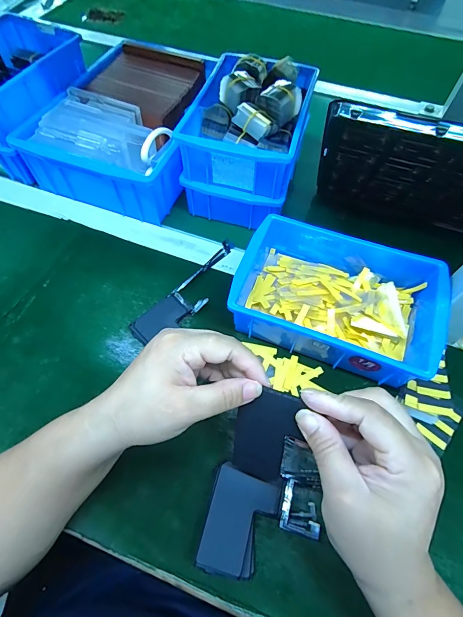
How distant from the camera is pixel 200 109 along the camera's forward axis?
397mm

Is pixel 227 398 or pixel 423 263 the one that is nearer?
pixel 227 398

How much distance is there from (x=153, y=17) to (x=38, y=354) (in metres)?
0.851

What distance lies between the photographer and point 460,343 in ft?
1.230

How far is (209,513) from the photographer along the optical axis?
0.274 m

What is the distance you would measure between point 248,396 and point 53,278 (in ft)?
1.008

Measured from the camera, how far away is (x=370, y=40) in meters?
0.775

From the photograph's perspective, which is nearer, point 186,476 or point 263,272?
point 186,476

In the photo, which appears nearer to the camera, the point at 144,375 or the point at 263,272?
the point at 144,375

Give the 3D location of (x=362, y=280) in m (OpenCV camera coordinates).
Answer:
(0.151, -0.033, 0.388)

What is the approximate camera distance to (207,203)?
442 millimetres

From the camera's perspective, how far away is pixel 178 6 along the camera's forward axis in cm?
82.1

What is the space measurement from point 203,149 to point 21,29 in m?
0.402

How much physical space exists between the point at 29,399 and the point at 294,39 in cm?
91.5

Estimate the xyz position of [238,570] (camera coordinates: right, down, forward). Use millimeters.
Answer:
(6, 200, 257)

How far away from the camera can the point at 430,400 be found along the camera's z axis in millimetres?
331

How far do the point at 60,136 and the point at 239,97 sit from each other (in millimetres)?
236

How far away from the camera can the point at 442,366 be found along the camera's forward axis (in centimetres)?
35.5

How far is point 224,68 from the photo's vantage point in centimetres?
44.3

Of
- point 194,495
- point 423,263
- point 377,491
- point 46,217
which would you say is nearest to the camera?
point 377,491

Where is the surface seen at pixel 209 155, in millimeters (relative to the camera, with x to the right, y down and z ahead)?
(-24, -172, 375)

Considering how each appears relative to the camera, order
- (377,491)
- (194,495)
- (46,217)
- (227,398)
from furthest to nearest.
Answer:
(46,217), (194,495), (227,398), (377,491)

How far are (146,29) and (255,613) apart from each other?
101.0 cm
